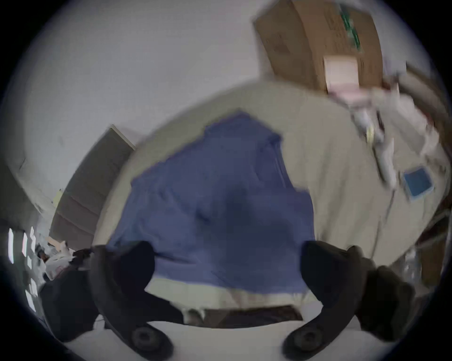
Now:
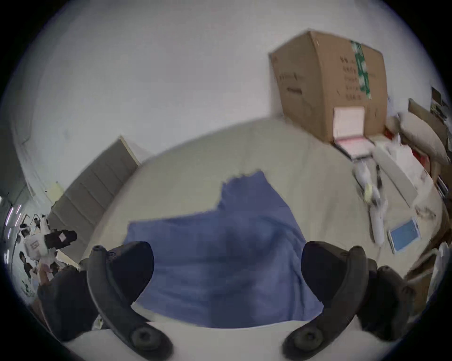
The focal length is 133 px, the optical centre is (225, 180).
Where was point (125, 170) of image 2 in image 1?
[120, 155]
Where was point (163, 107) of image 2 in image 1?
[149, 85]
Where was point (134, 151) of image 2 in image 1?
[127, 136]
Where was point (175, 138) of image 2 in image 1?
[165, 114]
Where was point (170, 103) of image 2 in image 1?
[155, 80]
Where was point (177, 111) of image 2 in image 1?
[164, 87]
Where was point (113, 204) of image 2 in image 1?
[112, 190]
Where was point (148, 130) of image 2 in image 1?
[138, 111]
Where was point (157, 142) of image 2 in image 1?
[148, 122]
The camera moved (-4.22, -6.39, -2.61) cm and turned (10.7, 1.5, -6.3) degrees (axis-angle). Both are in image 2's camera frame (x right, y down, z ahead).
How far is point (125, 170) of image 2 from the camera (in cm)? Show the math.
Match in image 1: (120, 155)
Lens distortion: too large to triangulate
Depth ≈ 104.2 cm
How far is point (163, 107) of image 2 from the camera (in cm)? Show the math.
Match in image 1: (149, 85)
Lens distortion: too large to triangulate
Depth ≈ 93.2 cm
